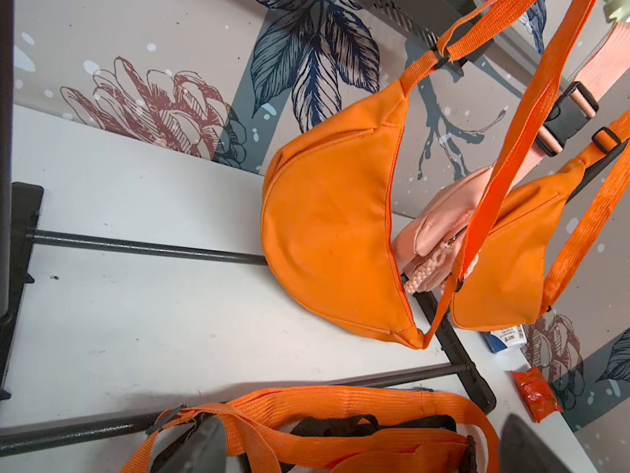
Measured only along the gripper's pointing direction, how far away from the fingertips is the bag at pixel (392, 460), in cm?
17.7
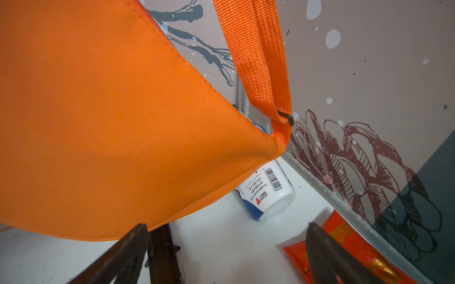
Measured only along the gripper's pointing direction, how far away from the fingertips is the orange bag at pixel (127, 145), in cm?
3.0
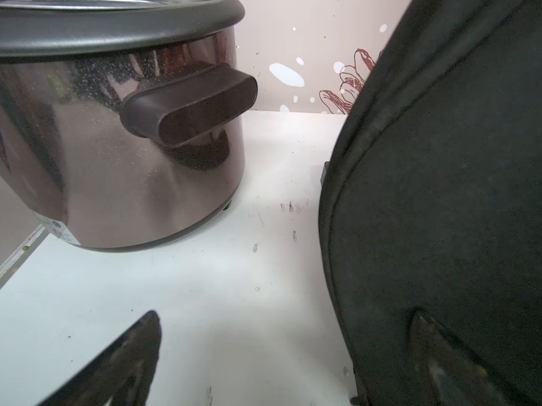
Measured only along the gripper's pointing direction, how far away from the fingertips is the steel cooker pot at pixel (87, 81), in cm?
6.6
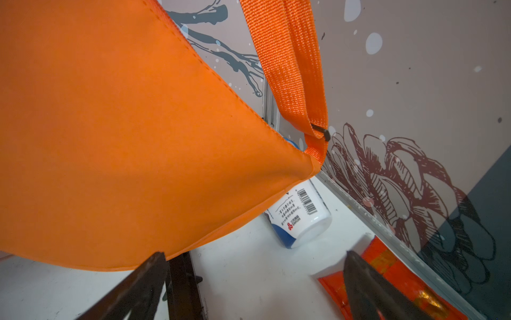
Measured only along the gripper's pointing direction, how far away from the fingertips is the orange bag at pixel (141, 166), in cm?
3.0
